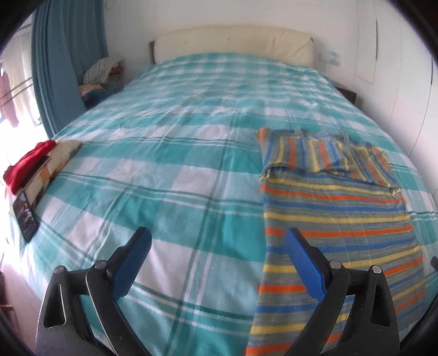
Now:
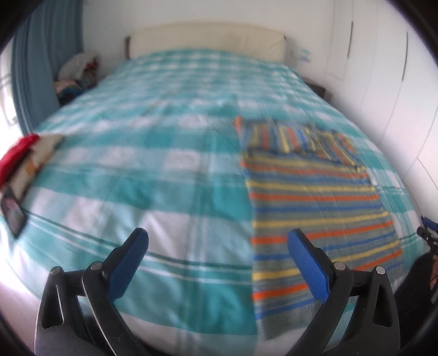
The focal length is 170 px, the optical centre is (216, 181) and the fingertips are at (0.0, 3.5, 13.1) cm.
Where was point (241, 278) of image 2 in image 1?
[238, 328]
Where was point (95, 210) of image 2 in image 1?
[97, 229]
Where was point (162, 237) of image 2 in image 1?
[159, 272]
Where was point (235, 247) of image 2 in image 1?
[238, 293]
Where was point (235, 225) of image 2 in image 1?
[244, 267]
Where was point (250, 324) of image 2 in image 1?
out of view
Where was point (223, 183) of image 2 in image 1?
[237, 210]
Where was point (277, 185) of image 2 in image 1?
[300, 215]
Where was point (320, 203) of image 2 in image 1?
[349, 239]
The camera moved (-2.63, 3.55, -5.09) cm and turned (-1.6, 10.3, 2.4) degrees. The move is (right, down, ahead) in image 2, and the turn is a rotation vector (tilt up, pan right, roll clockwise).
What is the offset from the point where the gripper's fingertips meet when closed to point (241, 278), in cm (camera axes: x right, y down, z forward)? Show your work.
Match in image 1: (238, 328)
Lens distortion: too large to triangulate
Estimated depth ≈ 19.7 cm
Right of the camera ≈ 3.3 cm
Down from the camera ≈ 12.8 cm
Offset = (right, down, depth) - fingertips = (3.3, 12.8, 19.7) - (0.0, 3.5, 13.1) = (3.3, 9.3, 6.6) cm
Between the fingers? no
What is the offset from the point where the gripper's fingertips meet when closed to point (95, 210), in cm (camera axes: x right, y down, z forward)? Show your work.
Match in image 1: (97, 229)
Lens distortion: too large to triangulate
Estimated depth ≈ 25.4 cm
Right of the camera ≈ -22.3 cm
Down from the camera ≈ 5.5 cm
Offset = (right, down, depth) - fingertips = (-22.3, 5.5, 25.4) - (0.0, 3.5, 13.1) = (-22.3, 2.0, 12.3) cm
Between the fingers? no
